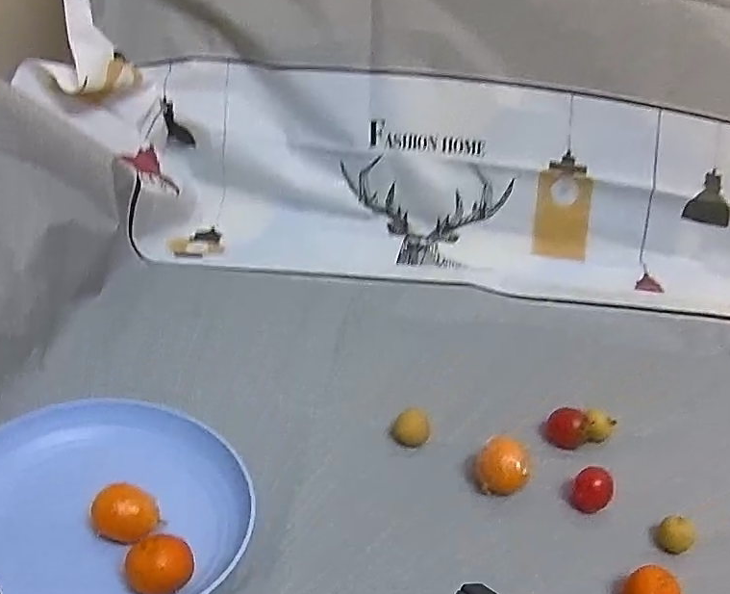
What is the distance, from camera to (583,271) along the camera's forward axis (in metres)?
0.769

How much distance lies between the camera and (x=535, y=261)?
30.76 inches

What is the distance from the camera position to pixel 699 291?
0.742 meters

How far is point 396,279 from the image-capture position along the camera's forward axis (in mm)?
725

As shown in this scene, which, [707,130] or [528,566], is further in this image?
[707,130]

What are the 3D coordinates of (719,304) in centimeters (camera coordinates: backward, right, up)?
(-68.5, 37.0, 0.6)

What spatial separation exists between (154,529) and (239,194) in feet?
1.562

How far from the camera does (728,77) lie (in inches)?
27.22

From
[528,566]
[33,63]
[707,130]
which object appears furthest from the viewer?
[707,130]

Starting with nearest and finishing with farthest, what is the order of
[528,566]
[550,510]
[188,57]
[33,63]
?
[528,566]
[550,510]
[33,63]
[188,57]

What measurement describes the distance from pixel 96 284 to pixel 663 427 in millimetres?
516

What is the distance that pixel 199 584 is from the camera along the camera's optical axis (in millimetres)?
376

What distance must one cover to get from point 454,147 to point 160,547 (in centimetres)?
54.9

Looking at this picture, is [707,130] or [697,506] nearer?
[697,506]

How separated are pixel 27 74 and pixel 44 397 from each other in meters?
0.327

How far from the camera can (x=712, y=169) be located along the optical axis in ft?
2.379

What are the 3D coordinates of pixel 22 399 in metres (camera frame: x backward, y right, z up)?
(-0.493, -0.255, -0.072)

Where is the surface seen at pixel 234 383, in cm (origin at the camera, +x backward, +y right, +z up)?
(-56.4, -10.4, -6.8)

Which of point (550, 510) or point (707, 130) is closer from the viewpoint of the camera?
point (550, 510)

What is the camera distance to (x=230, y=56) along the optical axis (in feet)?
2.510

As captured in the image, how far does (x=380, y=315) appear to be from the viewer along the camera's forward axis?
670 mm

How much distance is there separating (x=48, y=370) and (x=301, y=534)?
0.252m

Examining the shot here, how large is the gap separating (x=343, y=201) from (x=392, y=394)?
0.998ft
